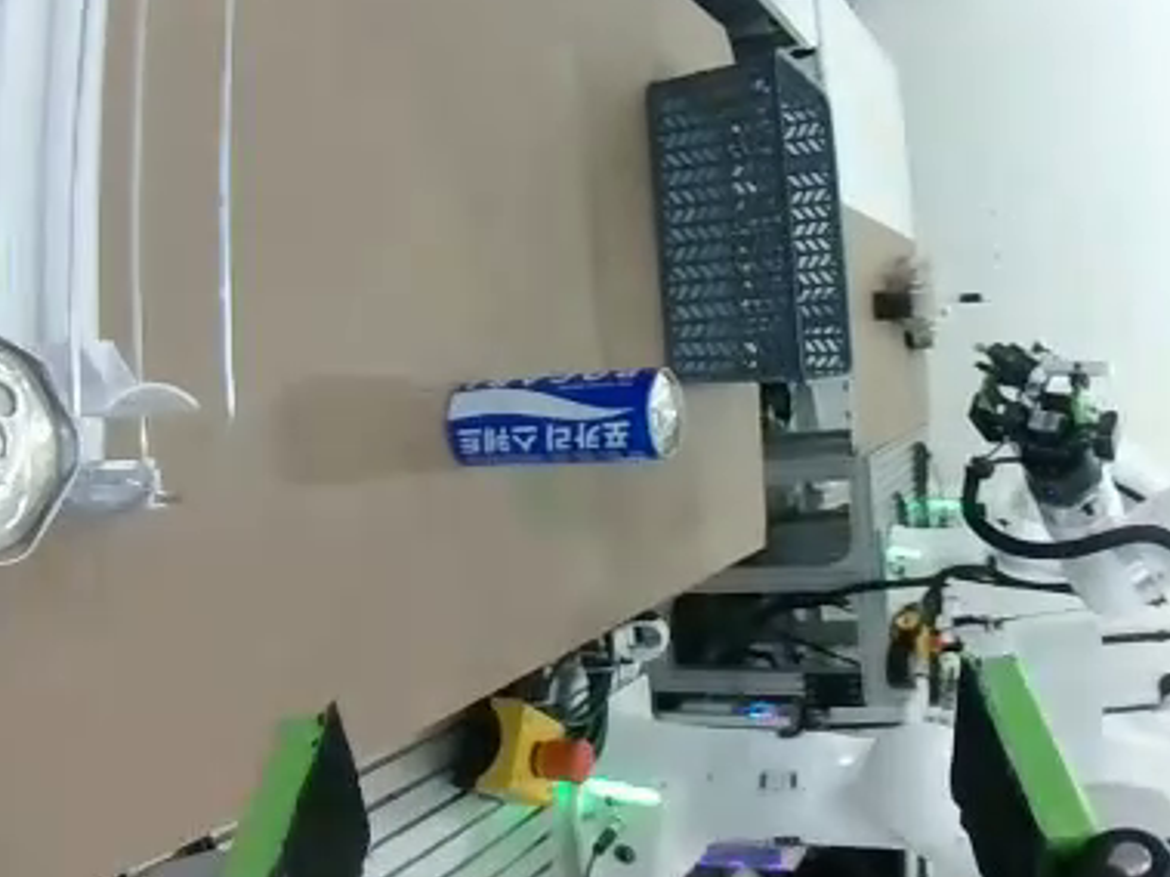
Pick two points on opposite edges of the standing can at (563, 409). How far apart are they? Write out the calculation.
Real span ≈ 5.1 cm
Opposite edges: (562, 374), (566, 464)
Span in pixels = √((566 − 562)² + (464 − 374)²) = 90 px
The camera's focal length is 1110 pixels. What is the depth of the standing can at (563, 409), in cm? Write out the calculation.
Depth = focal length × real span / span in pixels = 1110 × 5.1 / 90 = 62.9 cm
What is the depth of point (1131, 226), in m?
4.080
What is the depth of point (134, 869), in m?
0.414
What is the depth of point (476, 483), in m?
0.689
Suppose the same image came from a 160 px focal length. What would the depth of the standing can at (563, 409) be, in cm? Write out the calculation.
Depth = focal length × real span / span in pixels = 160 × 5.1 / 90 = 9.1 cm
